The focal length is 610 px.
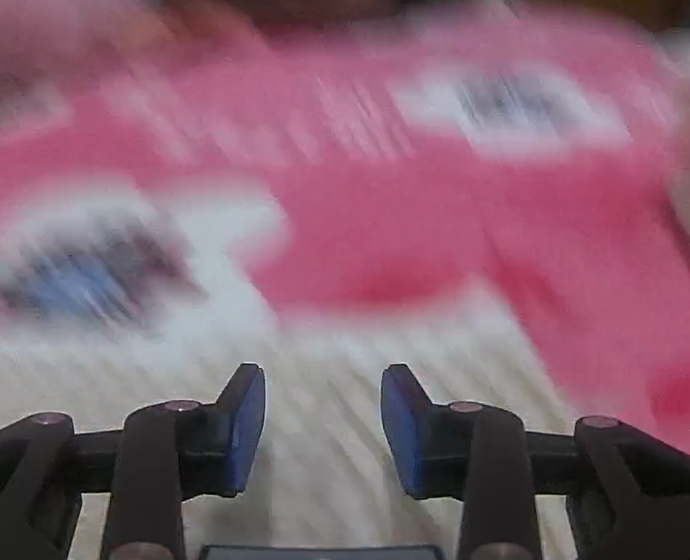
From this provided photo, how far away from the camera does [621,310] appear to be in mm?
317

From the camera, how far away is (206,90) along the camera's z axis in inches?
24.40

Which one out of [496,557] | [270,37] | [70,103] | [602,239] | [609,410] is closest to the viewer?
[496,557]

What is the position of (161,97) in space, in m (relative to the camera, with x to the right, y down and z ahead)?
(-0.193, -0.192, 0.605)

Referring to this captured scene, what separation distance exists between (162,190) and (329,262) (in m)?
0.154

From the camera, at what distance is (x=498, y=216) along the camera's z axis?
398 millimetres

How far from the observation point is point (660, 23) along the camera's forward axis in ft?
6.614

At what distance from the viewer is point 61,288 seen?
0.333 m

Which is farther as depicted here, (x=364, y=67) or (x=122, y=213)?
(x=364, y=67)

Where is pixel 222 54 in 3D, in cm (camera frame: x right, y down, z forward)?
(-15.8, -29.1, 74.1)

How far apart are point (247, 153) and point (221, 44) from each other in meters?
0.347

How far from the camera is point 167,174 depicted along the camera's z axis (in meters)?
0.448

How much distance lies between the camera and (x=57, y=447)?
7.7 cm

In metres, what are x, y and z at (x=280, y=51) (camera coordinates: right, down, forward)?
(-0.082, -0.292, 0.741)

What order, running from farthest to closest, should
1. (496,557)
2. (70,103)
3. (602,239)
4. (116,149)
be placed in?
(70,103), (116,149), (602,239), (496,557)

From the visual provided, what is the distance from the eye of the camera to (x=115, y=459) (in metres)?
0.082

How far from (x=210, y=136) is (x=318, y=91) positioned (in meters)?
0.144

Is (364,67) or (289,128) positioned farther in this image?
(364,67)

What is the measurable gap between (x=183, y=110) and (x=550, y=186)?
353 mm

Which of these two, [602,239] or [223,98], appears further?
[223,98]

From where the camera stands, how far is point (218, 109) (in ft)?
1.856

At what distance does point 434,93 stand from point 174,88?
0.282 m

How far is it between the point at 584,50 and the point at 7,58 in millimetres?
781
